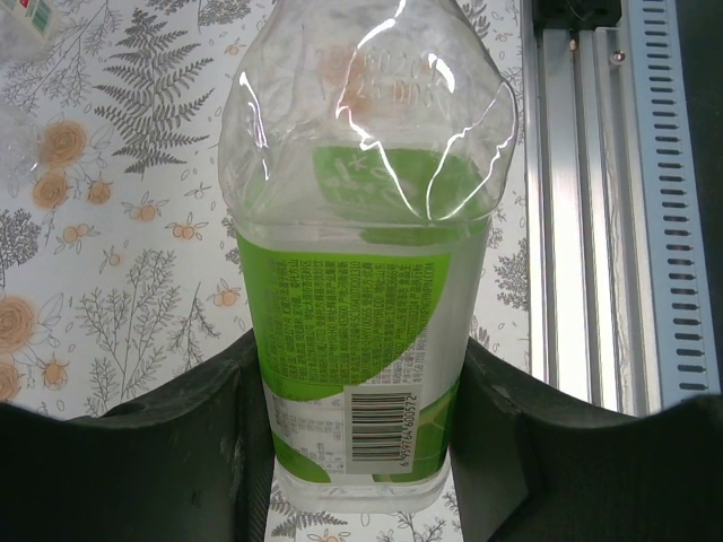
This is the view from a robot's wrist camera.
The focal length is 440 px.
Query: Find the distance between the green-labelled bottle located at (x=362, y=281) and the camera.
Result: About 8.0 centimetres.
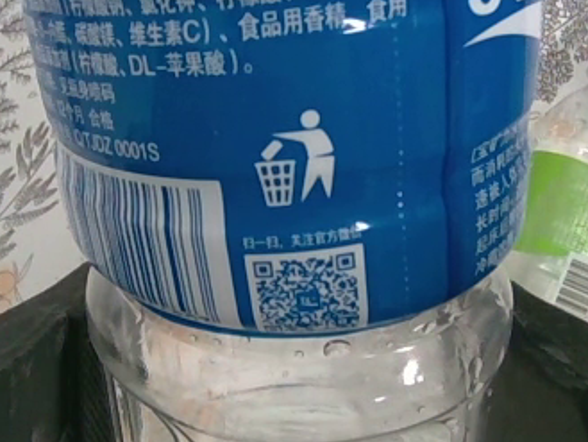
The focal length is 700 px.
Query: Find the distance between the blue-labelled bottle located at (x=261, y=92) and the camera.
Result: About 6.5 centimetres.
